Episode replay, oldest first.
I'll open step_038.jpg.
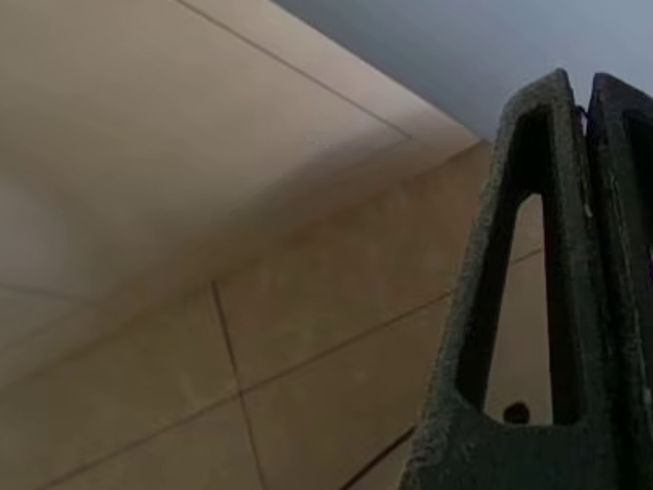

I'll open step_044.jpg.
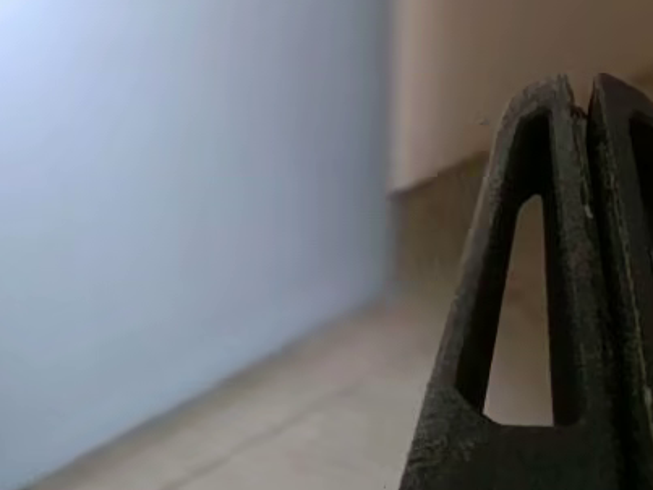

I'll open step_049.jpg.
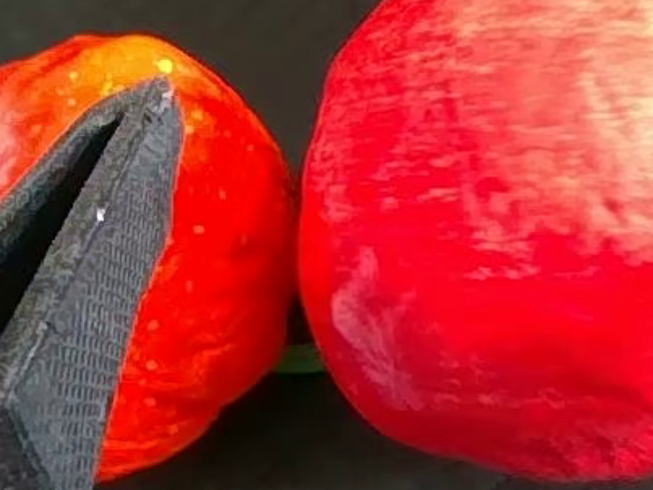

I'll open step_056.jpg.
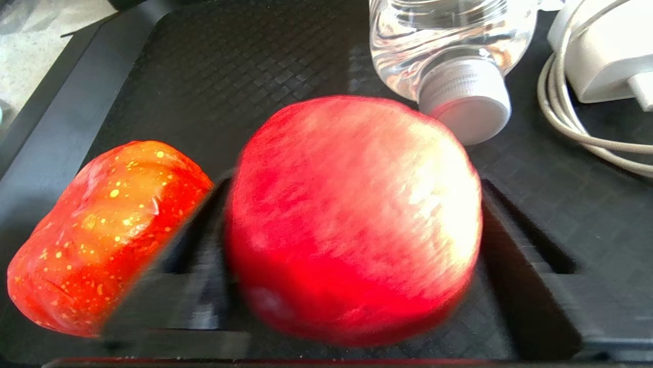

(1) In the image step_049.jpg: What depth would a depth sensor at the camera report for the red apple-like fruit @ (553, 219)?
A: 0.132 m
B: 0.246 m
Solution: A
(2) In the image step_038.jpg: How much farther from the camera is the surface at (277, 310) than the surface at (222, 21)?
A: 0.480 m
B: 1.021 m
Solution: A
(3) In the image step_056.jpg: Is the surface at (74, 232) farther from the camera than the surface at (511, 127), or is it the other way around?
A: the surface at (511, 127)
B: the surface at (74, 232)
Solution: A
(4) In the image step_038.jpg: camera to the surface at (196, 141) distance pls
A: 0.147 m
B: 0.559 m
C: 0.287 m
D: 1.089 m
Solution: D
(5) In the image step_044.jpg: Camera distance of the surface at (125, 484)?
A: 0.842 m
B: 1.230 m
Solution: B
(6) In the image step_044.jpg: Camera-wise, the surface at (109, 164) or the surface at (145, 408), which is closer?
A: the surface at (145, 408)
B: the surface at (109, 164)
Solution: B
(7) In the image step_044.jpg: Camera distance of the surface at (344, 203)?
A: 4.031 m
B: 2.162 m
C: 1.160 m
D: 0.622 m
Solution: C
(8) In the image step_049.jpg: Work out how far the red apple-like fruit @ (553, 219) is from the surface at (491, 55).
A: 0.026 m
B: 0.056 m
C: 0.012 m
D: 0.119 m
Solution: A
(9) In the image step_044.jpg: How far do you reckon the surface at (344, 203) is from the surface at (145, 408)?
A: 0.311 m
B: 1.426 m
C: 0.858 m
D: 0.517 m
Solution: A
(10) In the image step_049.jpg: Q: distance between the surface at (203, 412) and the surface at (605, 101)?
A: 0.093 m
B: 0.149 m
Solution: A
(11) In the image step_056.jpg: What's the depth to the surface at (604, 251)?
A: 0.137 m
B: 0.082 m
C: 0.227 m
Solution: A
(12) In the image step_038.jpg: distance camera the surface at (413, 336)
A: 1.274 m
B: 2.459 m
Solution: A
